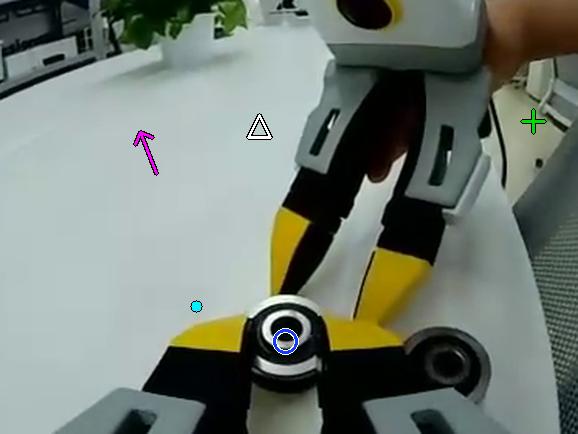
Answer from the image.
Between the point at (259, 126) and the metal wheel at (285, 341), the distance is 28 cm.
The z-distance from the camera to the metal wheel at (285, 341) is 12 cm.
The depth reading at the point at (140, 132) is 36 cm.
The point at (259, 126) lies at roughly 36 cm from the camera.
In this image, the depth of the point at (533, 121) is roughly 264 cm.
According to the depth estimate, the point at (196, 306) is 16 cm from the camera.
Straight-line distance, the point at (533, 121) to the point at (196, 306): 374 cm.
